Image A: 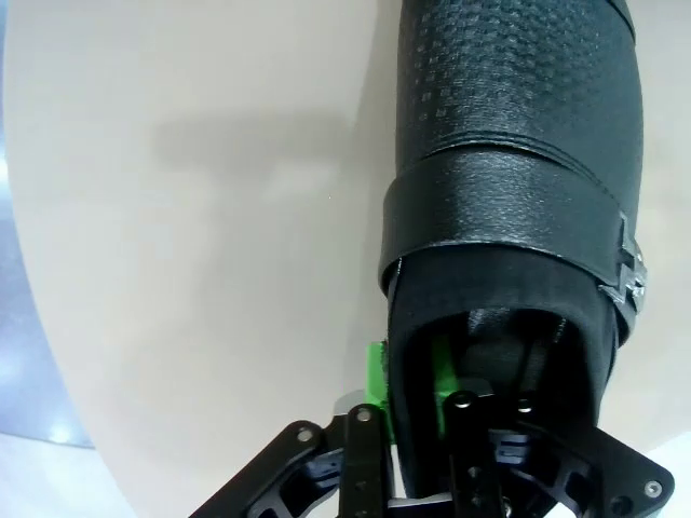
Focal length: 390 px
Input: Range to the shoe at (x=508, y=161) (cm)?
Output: 9.3
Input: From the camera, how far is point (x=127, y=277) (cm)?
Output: 16.1
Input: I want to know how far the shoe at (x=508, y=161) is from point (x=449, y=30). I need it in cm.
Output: 4.5
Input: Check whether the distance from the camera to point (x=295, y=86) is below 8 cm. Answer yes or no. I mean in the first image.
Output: no
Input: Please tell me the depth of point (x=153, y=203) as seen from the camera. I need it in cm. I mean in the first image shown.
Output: 15.2
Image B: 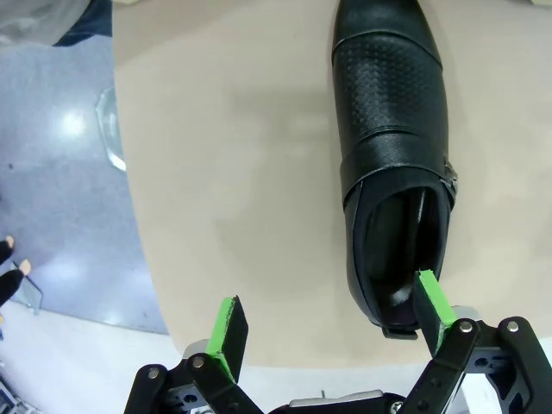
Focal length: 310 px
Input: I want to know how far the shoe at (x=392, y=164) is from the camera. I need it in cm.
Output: 16.3
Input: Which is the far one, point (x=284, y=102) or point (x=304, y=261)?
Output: point (x=304, y=261)
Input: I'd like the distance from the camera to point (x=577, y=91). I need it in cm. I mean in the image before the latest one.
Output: 9.7
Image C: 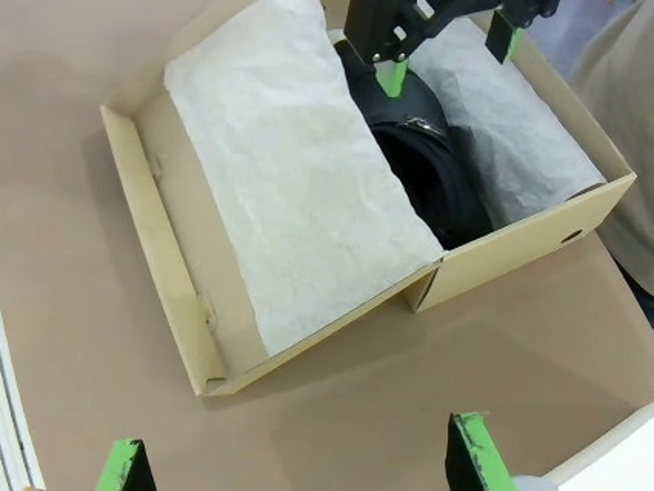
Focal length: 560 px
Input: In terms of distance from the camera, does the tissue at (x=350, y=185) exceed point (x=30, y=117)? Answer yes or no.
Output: no
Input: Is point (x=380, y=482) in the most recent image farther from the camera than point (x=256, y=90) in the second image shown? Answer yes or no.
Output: yes
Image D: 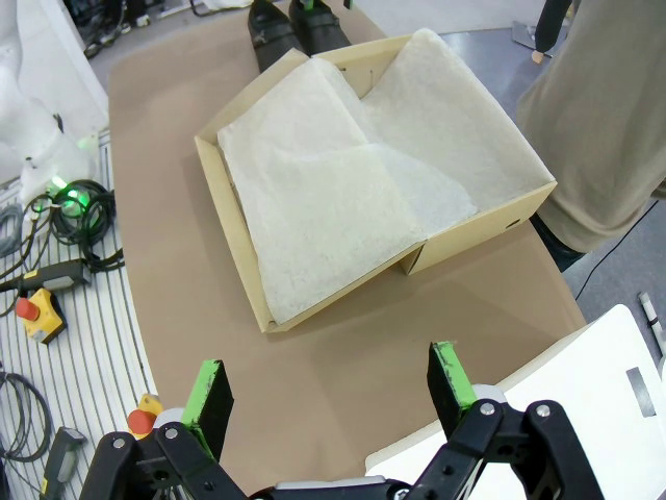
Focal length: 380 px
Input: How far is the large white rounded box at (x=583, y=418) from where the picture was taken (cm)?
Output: 34.0
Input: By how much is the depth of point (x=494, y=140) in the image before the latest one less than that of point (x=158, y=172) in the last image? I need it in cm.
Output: 8.1
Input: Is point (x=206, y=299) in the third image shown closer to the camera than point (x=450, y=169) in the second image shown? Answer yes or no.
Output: no
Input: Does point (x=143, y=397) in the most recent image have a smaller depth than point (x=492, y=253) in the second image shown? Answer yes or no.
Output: no
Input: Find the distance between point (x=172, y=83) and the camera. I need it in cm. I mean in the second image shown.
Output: 24.8
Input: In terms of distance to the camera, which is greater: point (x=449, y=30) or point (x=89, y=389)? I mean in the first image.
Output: point (x=89, y=389)
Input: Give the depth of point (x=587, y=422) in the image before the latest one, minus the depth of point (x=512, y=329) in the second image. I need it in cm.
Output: 37.9
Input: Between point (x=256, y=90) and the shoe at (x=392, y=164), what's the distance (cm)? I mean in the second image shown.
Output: 13.6
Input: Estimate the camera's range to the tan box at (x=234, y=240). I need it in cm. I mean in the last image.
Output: 47.9
